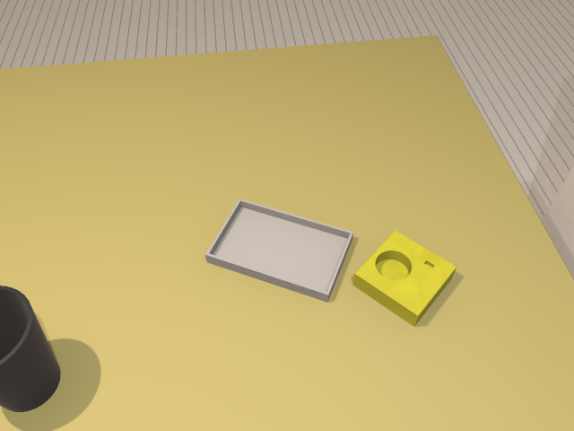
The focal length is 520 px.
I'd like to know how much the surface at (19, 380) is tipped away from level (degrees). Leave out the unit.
83
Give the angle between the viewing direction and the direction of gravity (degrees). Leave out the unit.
40
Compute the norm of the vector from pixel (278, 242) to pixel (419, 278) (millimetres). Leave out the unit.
139
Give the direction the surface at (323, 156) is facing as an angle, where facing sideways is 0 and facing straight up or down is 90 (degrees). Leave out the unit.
90
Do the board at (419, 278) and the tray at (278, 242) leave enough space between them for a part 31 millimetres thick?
no
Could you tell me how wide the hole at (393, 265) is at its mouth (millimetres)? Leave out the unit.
33
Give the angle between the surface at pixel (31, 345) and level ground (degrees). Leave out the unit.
83
